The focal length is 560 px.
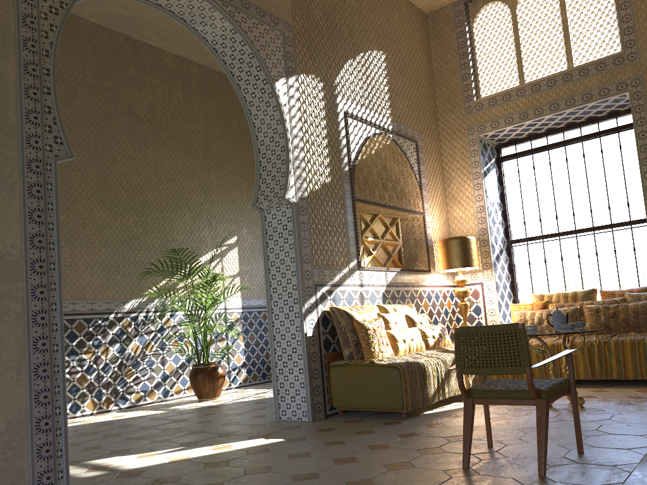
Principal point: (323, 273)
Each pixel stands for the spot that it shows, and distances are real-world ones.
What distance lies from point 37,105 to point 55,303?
1.89 m

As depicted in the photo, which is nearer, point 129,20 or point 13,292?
point 13,292

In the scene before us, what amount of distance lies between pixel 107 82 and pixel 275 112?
5.47 m

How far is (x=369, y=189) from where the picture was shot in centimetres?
966

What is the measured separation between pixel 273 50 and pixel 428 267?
509 centimetres

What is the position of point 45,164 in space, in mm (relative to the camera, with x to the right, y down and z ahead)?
(-2634, -1034, 5295)

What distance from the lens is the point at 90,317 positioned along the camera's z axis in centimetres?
1079

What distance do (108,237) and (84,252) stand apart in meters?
0.62

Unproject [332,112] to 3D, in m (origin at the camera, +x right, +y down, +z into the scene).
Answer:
(0.14, -2.63, 9.10)

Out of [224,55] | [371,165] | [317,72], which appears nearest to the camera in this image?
[224,55]

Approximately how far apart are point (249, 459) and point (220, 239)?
8.49 m

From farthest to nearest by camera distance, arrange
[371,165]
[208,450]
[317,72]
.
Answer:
[371,165]
[317,72]
[208,450]

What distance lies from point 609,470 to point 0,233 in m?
5.44

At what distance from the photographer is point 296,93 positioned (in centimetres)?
841

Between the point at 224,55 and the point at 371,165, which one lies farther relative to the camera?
the point at 371,165

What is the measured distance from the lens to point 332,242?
28.4 ft

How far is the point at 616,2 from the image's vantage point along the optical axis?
10.0 meters

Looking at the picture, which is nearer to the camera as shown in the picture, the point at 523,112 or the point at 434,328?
the point at 434,328

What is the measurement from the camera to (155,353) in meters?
11.8

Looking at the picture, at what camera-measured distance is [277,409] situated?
8128 millimetres

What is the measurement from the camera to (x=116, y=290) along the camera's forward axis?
1130 centimetres

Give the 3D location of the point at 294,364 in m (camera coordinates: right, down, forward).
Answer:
(-0.41, 1.30, 7.97)

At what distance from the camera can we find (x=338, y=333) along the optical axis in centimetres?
829
